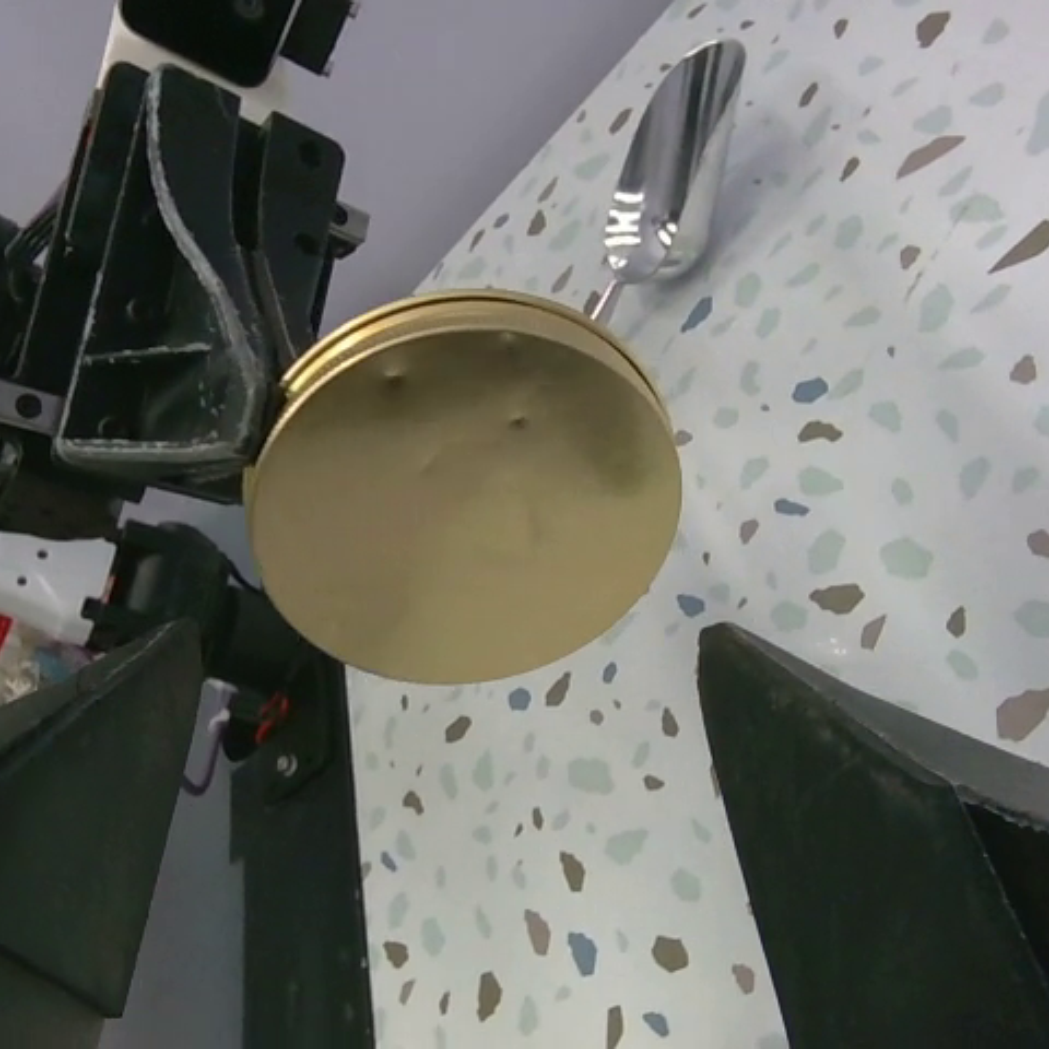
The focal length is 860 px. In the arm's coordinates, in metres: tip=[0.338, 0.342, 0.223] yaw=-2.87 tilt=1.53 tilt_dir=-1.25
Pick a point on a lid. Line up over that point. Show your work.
Lid: pixel (470, 514)
Spot straight below the gripper: (941, 861)
Error right in the image ≈ 0.008 m (measured parallel to the ground, though from here the point appears left of the landing spot)
Error up in the image ≈ 0.024 m
Image right, in the arm's axes = (cos(yaw), sin(yaw)) = (cos(-2.87), sin(-2.87)) = (-0.963, -0.268)
Image up, in the arm's axes = (-sin(yaw), cos(yaw)) = (0.268, -0.963)
Move = error right * image right + error up * image up = 0.008 * (-0.963, -0.268) + 0.024 * (0.268, -0.963) = (-0.001, -0.025) m
Goal = tip + move = (0.338, 0.342) + (-0.001, -0.025) = (0.337, 0.317) m
Distance to move = sqrt((-0.001)^2 + (-0.025)^2) = 0.025 m
Lined up before the move (within 0.02 m)? 0.025 >= 0.02, so no
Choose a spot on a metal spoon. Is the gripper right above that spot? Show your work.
Metal spoon: pixel (678, 143)
Spot straight below the gripper: (941, 861)
Error right in the image ≈ 0.006 m (measured parallel to the ground, though from here the point appears left of the landing spot)
Error up in the image ≈ 0.324 m
Image right, in the arm's axes = (cos(yaw), sin(yaw)) = (cos(-2.87), sin(-2.87)) = (-0.963, -0.268)
Image up, in the arm's axes = (-sin(yaw), cos(yaw)) = (0.268, -0.963)
Move = error right * image right + error up * image up = 0.006 * (-0.963, -0.268) + 0.324 * (0.268, -0.963) = (0.081, -0.314) m
Goal = tip + move = (0.338, 0.342) + (0.081, -0.314) = (0.419, 0.028) m
Distance to move = sqrt(0.081^2 + (-0.314)^2) = 0.324 m
Lined up (within 0.02 m)? 0.324 >= 0.02, so no
